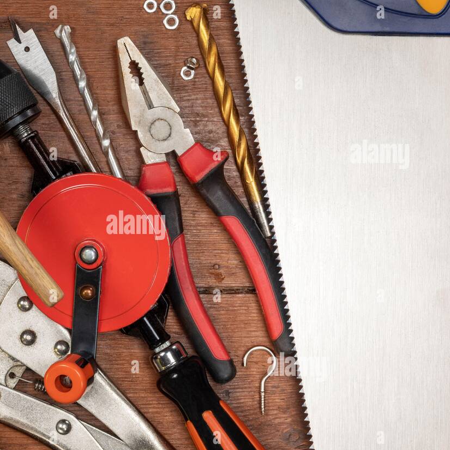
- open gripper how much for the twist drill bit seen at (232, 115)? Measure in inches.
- 0.4 inches
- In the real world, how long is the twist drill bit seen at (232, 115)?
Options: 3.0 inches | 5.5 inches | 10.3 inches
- 5.5 inches
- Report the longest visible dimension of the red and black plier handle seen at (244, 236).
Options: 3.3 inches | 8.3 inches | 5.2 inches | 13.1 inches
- 5.2 inches
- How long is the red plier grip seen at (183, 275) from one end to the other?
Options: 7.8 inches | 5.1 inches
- 5.1 inches
